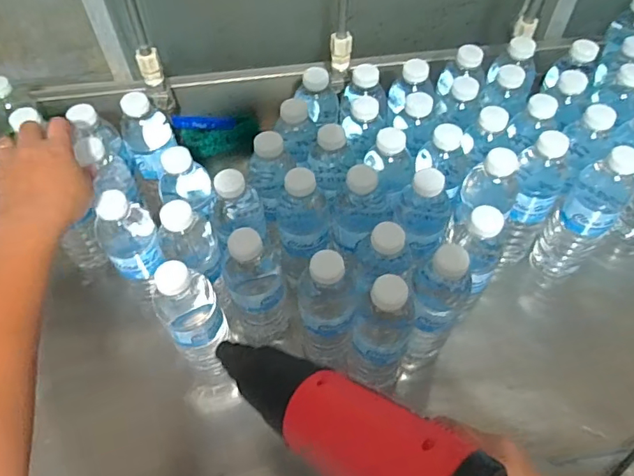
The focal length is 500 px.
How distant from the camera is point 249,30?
82.8 cm

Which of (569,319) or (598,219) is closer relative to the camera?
(598,219)

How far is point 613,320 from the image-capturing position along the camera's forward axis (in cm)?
64.0

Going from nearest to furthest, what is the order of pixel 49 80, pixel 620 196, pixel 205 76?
1. pixel 620 196
2. pixel 205 76
3. pixel 49 80

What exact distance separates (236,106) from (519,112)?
0.42m

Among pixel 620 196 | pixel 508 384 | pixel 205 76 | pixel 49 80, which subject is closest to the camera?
pixel 620 196

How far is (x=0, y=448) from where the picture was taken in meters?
0.29

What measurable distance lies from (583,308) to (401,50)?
0.52m

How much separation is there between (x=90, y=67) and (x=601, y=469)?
92.8cm

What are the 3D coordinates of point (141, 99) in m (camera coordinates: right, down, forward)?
(-0.204, -0.161, 0.586)

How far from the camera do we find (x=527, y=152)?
591 mm

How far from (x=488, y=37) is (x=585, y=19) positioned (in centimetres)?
14.9

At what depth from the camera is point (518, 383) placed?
0.61 meters

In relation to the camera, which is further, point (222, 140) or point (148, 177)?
point (222, 140)

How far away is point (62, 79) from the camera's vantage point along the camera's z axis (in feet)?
2.85

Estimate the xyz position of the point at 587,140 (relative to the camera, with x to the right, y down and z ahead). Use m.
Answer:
(0.319, -0.115, 0.592)

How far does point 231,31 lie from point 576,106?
53.6 cm

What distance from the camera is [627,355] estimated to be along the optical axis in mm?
612

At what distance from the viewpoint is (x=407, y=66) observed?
2.007ft

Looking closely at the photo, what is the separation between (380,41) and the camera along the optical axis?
0.87m

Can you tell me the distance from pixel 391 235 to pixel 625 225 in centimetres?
41.7

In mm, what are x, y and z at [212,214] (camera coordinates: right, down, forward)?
(-116, -26, 556)
